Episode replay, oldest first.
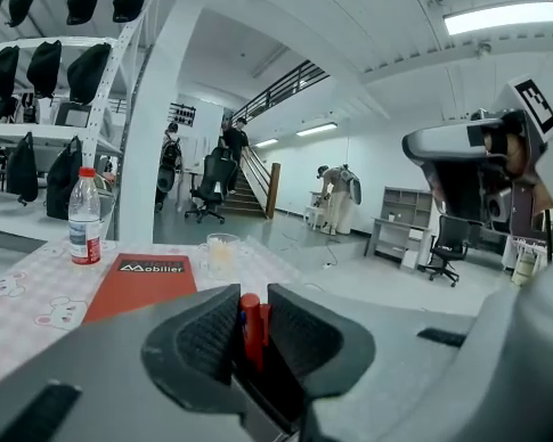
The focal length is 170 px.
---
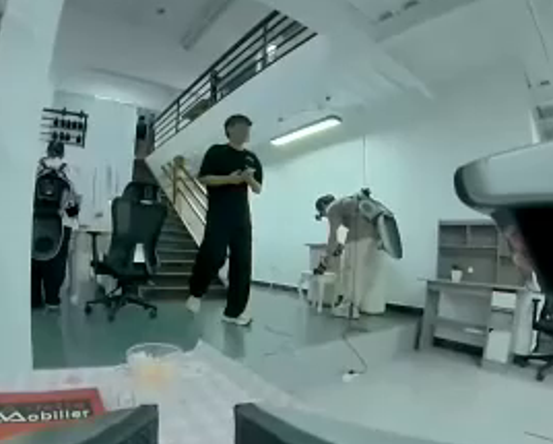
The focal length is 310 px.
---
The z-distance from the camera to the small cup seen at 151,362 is 0.42 metres.
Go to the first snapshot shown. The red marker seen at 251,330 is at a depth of 0.10 metres.
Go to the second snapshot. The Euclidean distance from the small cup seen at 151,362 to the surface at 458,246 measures 3.43 metres.
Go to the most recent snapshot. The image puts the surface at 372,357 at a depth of 2.55 metres.
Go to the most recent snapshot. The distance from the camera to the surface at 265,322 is 2.64 metres.
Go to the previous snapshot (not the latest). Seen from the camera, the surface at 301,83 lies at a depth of 3.32 metres.
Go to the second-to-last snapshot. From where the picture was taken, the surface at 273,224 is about 3.25 metres away.
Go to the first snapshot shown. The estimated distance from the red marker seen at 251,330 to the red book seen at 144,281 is 0.26 metres.
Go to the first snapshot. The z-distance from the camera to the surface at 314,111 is 3.28 metres.
